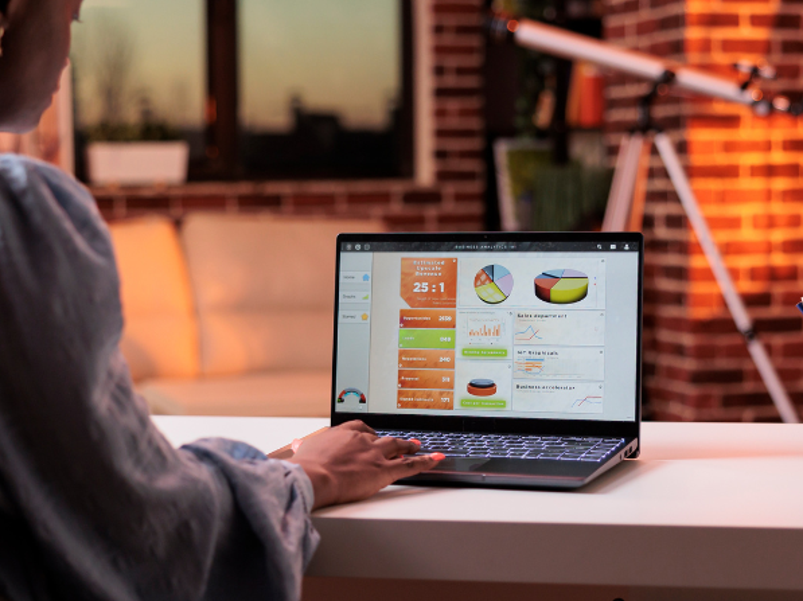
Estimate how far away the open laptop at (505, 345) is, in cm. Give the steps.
Edge pixels: (331, 359), (640, 359)
Real span ~ 34.7 cm
Apparent span = 640 - 331 = 309 px
Focal length ~ 1320 px
Distance from the camera = focal length * real span / apparent span = 1320 * 34.7 / 309 = 148.2 cm
